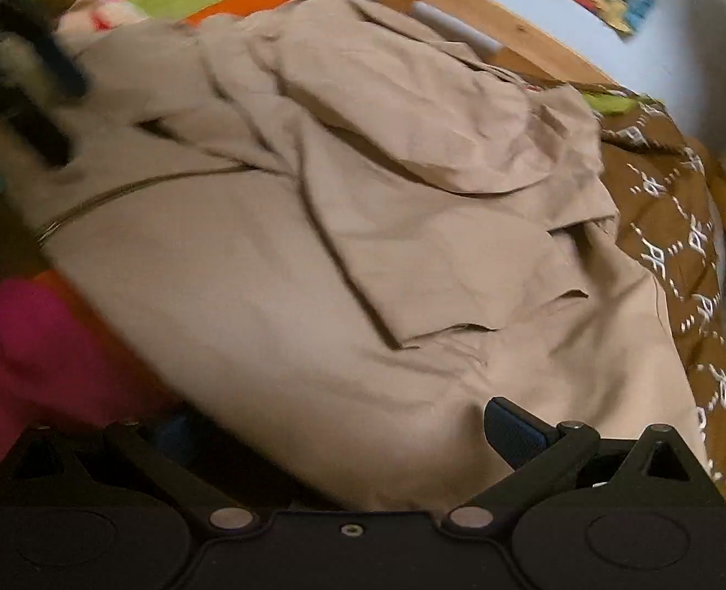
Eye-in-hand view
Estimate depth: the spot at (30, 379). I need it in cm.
Around 10.0 cm.
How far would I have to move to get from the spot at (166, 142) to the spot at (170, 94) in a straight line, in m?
Estimated: 0.086 m.
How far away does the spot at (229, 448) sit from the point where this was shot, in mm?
126 mm.
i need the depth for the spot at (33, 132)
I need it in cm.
About 12.2 cm from the camera.
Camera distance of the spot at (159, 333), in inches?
Around 5.4 in.
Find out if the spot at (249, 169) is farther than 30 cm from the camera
no
